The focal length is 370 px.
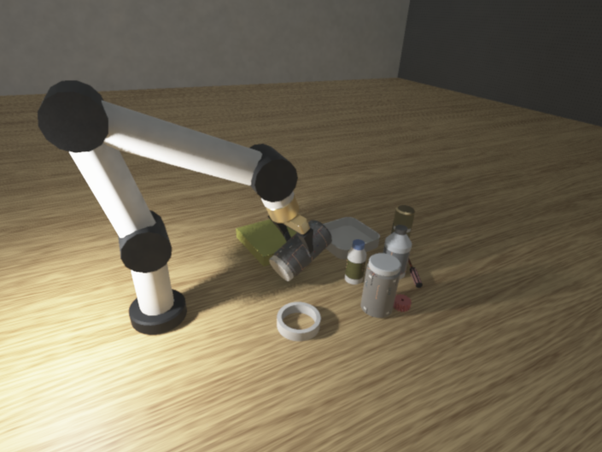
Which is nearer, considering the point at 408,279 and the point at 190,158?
the point at 190,158

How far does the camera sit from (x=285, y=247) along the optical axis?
87.9 cm

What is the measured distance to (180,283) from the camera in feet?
3.020

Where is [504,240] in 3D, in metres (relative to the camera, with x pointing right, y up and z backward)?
(0.638, -0.046, -1.164)

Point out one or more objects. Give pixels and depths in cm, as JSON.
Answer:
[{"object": "tray", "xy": [348, 233], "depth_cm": 115.5}, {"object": "jar", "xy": [380, 285], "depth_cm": 79.2}, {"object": "gear", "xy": [402, 302], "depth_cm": 86.3}]

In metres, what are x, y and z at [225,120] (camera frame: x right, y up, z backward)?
(-0.454, 0.635, -2.245)

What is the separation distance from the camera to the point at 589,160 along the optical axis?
188.3 cm

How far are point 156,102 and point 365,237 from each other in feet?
6.885

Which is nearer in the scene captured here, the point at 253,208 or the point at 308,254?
the point at 308,254

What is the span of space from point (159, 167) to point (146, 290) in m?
0.956

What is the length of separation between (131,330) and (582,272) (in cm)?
117.5

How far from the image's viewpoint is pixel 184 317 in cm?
81.3

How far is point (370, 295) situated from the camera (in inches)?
32.18

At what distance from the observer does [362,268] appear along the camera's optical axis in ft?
3.038

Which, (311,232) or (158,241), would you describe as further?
(311,232)

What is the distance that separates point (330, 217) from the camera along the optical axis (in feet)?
4.092

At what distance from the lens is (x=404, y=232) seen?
0.919 m

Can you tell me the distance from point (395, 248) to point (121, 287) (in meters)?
0.678
